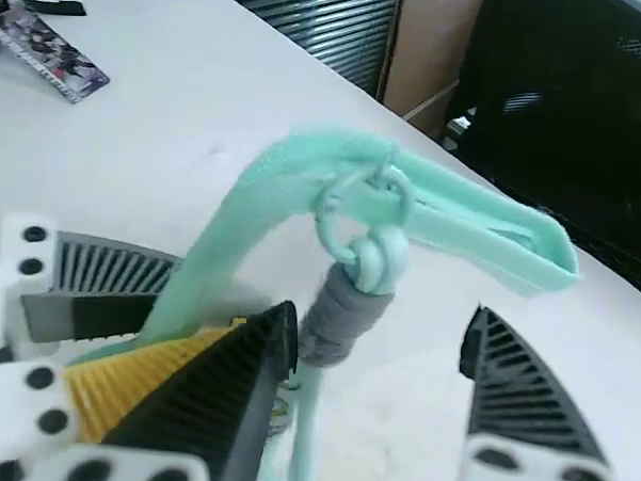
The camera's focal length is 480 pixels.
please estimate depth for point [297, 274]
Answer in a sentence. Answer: From the viewpoint of this photo, point [297, 274] is 36.7 cm away.
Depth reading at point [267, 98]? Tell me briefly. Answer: The scene depth at point [267, 98] is 50.2 cm.
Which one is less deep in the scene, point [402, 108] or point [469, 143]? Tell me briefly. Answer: Depth-wise, of point [402, 108] and point [469, 143], the nearer is point [469, 143].
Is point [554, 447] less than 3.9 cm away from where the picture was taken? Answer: No.
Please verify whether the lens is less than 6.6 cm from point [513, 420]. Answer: No.
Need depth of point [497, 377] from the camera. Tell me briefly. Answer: Measured from the camera, point [497, 377] is 10.2 cm away.
